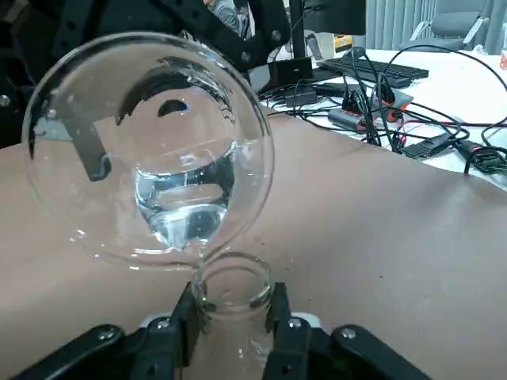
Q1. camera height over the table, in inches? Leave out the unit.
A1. 10.3

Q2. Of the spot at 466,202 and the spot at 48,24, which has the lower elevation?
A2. spot at 466,202

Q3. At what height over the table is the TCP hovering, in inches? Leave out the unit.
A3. 5.3

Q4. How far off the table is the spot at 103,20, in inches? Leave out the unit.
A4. 10.5

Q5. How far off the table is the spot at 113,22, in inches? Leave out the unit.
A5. 10.4

